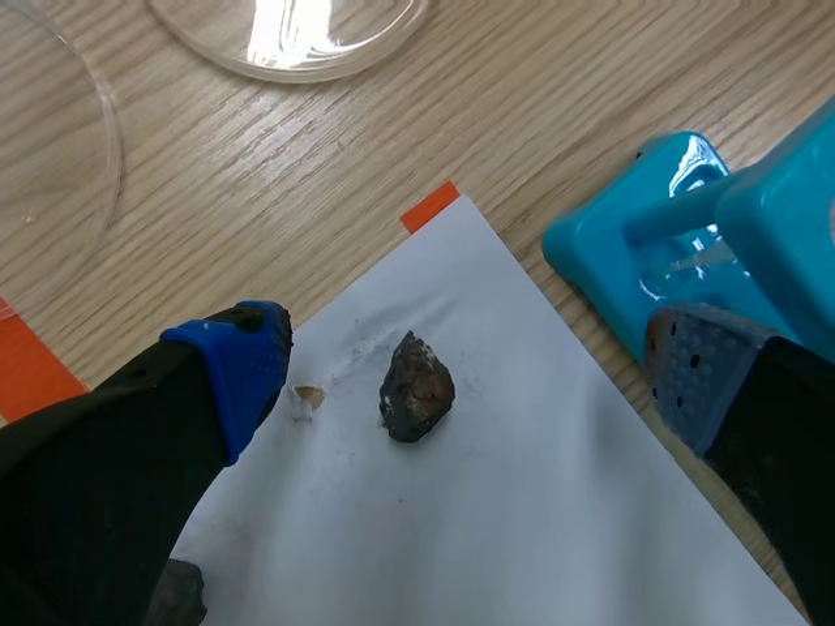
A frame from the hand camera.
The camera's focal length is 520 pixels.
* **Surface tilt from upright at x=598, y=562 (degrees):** 90
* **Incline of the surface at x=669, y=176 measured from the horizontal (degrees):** 2
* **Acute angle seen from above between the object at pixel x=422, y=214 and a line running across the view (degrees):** 38
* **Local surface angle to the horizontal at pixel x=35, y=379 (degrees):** 0
